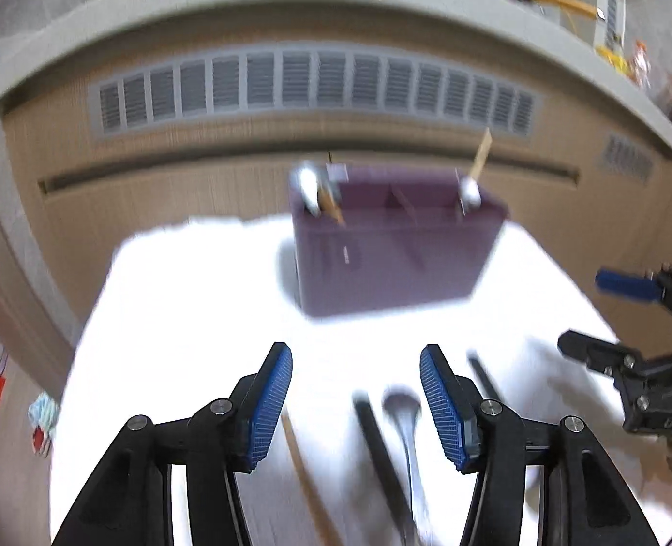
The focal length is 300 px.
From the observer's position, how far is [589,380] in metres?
0.204

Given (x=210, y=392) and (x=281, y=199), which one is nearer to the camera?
(x=210, y=392)

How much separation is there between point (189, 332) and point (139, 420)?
0.628ft

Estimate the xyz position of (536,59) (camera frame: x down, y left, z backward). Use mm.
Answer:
(-287, -261, -250)

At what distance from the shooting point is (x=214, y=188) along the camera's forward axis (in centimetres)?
33.0

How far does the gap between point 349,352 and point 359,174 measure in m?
0.155

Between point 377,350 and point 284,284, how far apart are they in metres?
0.114

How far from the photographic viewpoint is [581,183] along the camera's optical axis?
0.384 meters

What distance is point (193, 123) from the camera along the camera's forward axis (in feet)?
0.894

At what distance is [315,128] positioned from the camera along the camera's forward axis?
0.988ft

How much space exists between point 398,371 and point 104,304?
30.7 cm

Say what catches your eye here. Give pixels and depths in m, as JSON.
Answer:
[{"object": "black stick", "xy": [378, 446], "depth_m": 0.176}, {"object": "wooden chopstick", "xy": [306, 481], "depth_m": 0.156}, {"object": "purple caddy", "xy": [392, 262], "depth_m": 0.226}, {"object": "metal utensil", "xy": [409, 432], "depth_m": 0.184}, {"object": "white towel", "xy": [199, 310], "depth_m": 0.259}]

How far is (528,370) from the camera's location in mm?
221

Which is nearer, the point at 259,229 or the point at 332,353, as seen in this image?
the point at 332,353

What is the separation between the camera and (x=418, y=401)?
20.4cm

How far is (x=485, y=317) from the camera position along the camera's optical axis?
0.271 meters

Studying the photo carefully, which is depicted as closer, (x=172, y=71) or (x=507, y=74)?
(x=172, y=71)

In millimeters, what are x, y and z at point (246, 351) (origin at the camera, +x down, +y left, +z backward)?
(64, 74, -232)
